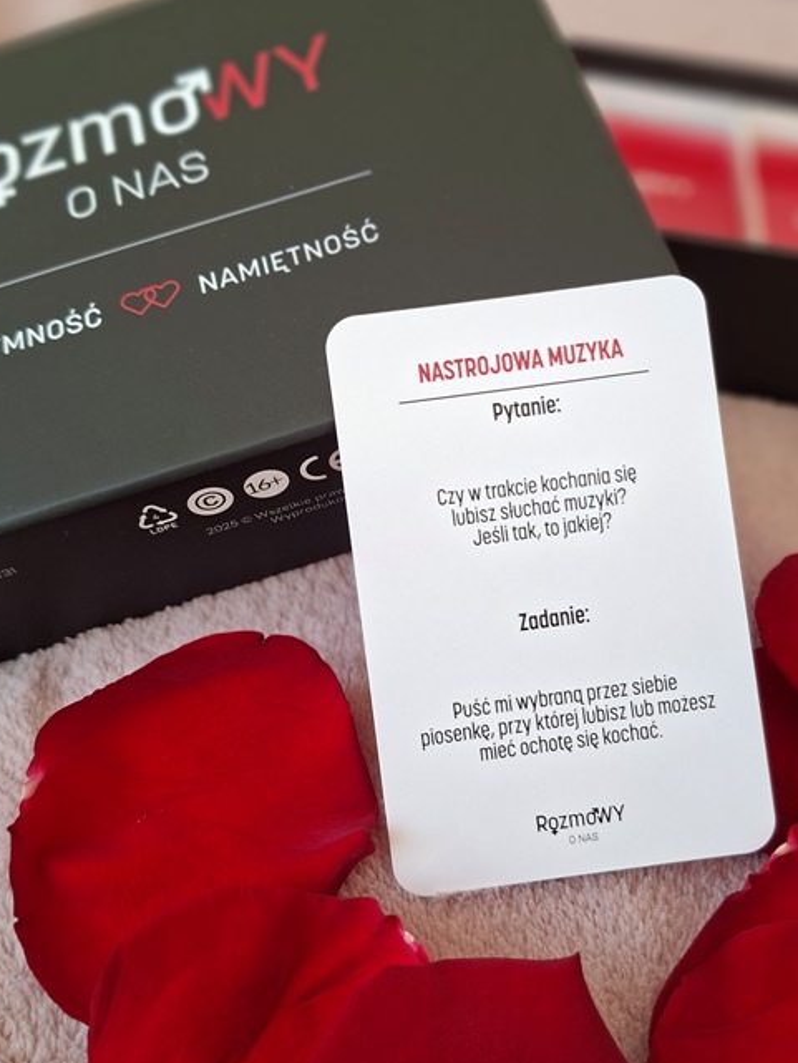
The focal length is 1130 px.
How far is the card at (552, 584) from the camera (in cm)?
17.6
